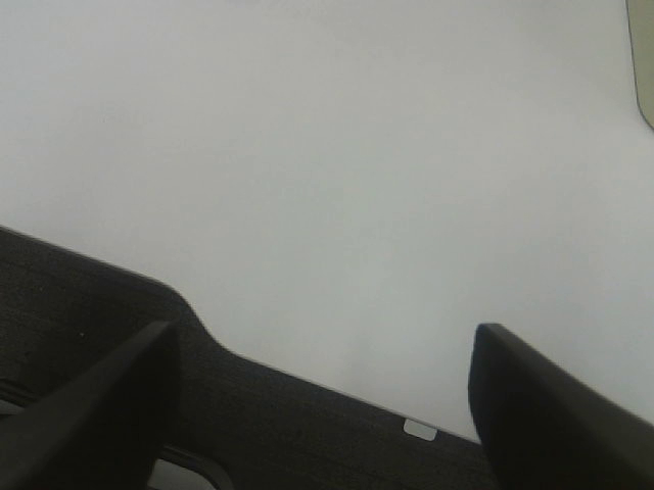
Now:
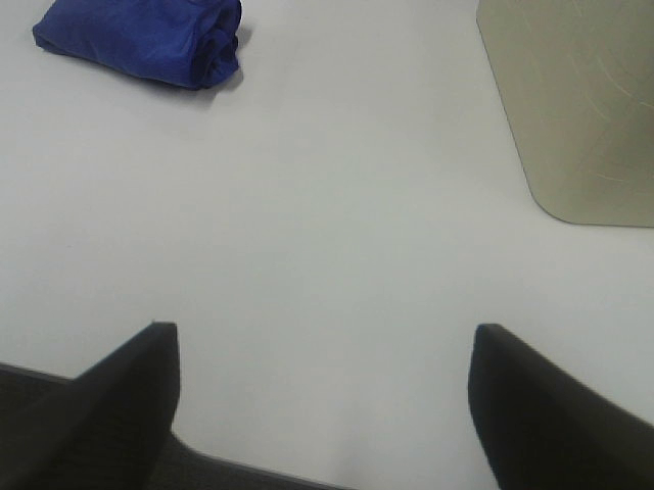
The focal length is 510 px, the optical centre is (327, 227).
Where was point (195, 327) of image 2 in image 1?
[225, 220]
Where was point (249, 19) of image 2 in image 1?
out of view
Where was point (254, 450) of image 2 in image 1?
[279, 354]
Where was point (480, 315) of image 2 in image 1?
[542, 239]
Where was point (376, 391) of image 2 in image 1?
[412, 309]
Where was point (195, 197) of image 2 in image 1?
[231, 69]
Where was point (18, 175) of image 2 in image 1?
[38, 25]
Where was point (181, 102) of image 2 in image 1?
out of view
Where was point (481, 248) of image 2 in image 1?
[558, 159]
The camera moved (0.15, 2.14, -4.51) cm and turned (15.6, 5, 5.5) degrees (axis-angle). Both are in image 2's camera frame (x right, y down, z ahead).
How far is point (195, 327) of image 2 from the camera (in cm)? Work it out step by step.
Match in image 1: (225, 220)
Lens distortion: small
Without the rotation = (225, 220) rotated by (-15.6, -5, -5.5) degrees = (180, 376)
Shift in y = 376 − 327 = 49 px
Pixels from centre = 376 − 227 = 149 px
Depth = (focal length × move down − pixels from centre × move ahead) / shift = (510 × 2.14 − 149 × (-4.51)) / 49 = (1091.4 − (-671.99)) / 49 = 1763.39 / 49 = 36.0 cm
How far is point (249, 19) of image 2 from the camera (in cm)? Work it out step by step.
Match in image 1: out of view, so can't triangulate
Depth by eye ≈ 54.8 cm
